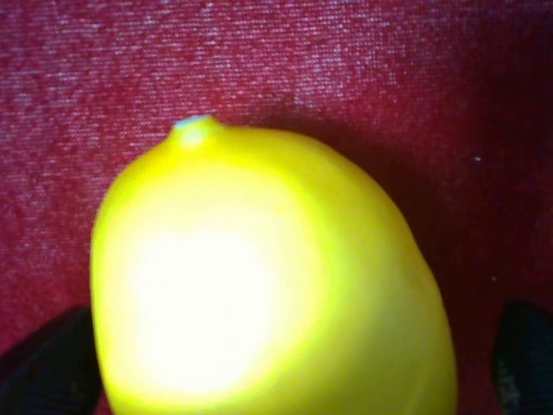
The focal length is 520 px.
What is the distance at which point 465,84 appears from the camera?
116 mm

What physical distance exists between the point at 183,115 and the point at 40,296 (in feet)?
0.186

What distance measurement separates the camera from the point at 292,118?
119 mm

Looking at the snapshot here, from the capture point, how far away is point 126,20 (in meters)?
0.114

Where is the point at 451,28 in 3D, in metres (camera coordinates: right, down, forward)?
(0.038, -0.037, 0.114)

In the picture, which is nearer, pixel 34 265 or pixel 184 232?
pixel 184 232

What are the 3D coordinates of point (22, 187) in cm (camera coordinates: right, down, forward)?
(-5.9, -0.4, 12.3)

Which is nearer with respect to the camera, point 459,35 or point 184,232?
point 184,232

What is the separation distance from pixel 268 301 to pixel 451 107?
6.8cm

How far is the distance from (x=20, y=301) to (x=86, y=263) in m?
0.019

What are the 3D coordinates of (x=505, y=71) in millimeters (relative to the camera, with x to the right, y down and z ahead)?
(50, -29, 116)

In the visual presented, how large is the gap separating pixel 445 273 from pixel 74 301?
0.090 m

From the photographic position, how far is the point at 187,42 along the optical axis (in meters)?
0.115

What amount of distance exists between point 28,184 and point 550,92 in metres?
0.120

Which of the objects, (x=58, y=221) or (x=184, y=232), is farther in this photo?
(x=58, y=221)

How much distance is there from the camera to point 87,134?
0.120 metres

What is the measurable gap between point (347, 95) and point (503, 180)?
41 mm

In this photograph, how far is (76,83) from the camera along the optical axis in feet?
0.385

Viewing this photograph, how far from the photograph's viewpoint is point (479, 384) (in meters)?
0.132

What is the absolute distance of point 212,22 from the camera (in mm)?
114

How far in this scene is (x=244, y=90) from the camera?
0.385ft
